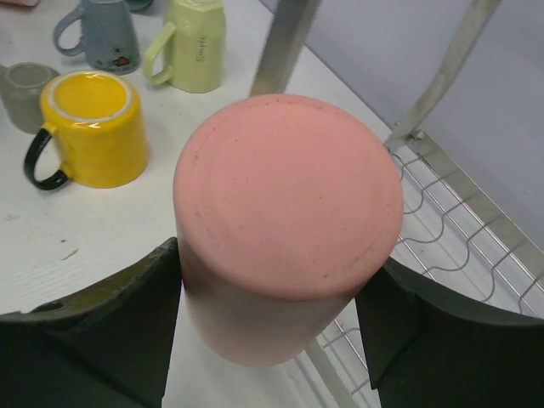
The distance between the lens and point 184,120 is 42.4 cm.
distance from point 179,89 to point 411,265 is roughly 37.7 cm
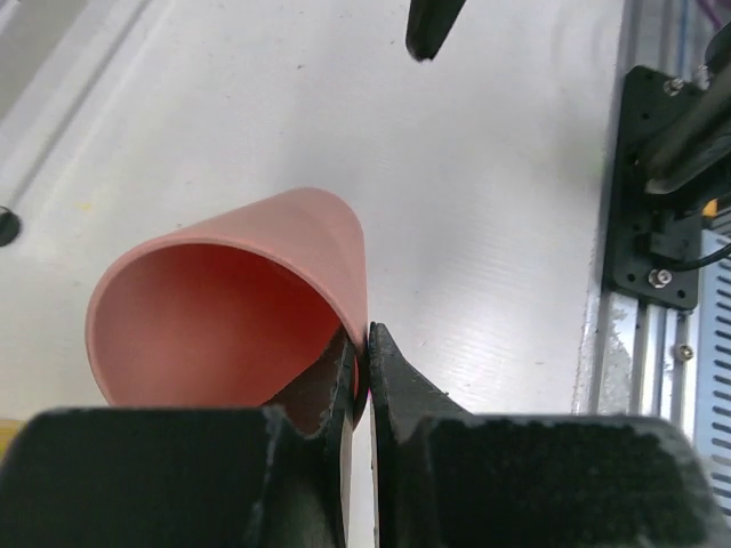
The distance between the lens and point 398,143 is 31.5 cm.
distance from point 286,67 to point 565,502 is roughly 33.7 cm
